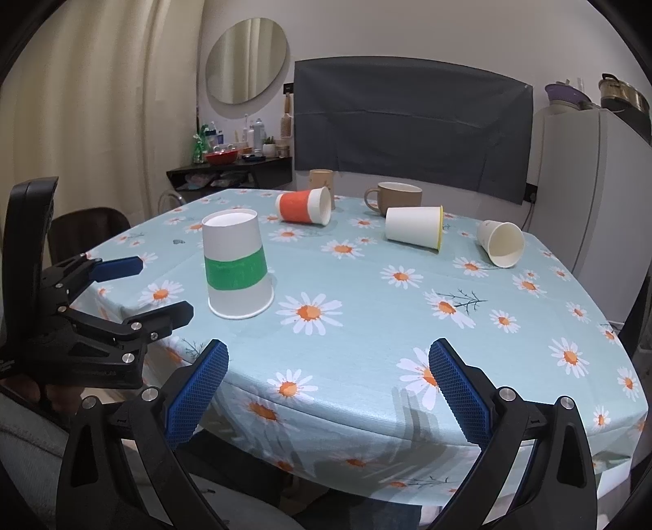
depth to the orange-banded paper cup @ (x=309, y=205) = 0.425 m
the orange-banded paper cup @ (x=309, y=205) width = 0.060 m
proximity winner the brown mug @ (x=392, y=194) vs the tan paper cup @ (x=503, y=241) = the tan paper cup
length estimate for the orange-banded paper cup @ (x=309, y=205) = 0.099 m
